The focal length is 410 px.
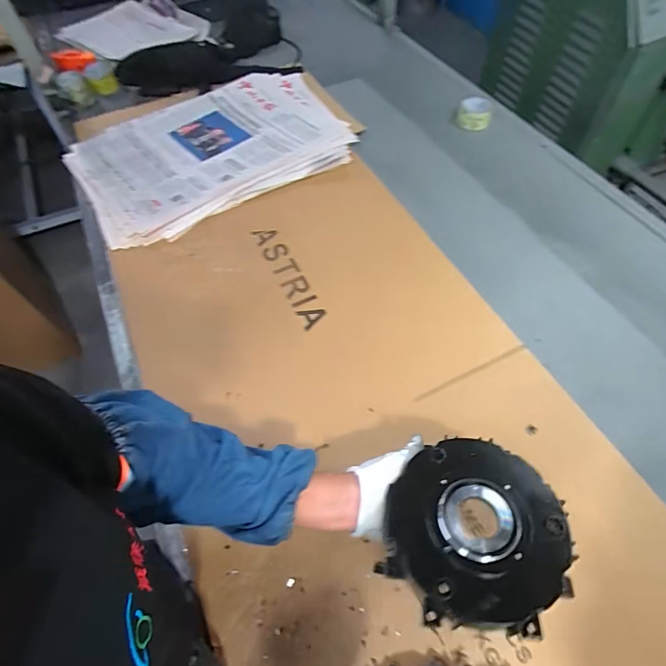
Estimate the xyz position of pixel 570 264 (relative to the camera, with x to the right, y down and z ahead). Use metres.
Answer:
(0.456, -0.132, 0.771)

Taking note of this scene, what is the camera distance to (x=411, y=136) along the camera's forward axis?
101.5 centimetres

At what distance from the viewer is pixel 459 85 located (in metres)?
1.198

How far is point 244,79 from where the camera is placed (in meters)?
1.087

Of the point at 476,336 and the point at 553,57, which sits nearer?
the point at 476,336

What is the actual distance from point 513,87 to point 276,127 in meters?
0.754

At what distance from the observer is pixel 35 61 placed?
37.62 inches

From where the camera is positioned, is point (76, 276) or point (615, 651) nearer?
point (615, 651)

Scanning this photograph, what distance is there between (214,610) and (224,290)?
0.504m

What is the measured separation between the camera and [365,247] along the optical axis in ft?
2.651

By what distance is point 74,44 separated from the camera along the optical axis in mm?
1212

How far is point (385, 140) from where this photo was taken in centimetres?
103.5

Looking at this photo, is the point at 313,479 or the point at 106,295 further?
the point at 106,295

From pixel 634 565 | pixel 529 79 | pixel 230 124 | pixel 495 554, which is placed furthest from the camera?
pixel 529 79

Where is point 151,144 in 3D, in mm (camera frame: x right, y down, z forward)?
(-427, -443, 961)

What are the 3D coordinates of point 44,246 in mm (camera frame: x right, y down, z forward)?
(-1155, -347, 1648)

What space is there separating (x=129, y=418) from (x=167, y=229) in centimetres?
57.9

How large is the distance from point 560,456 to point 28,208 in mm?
2482

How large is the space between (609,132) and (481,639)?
1212 millimetres

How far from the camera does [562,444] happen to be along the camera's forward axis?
1.928ft

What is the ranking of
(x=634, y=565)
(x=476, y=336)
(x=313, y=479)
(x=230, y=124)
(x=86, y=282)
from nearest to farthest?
1. (x=313, y=479)
2. (x=634, y=565)
3. (x=476, y=336)
4. (x=230, y=124)
5. (x=86, y=282)

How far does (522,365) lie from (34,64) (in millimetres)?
1259

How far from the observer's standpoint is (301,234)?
0.822 metres
